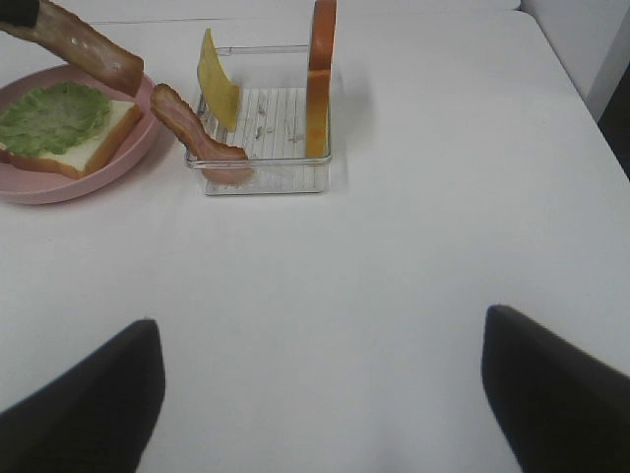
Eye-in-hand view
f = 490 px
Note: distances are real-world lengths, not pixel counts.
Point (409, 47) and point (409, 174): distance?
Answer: ~22.7cm
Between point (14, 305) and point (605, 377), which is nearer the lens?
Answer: point (605, 377)
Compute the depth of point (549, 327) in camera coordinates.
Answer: ~37.4cm
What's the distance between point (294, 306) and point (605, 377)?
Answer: ~32.1cm
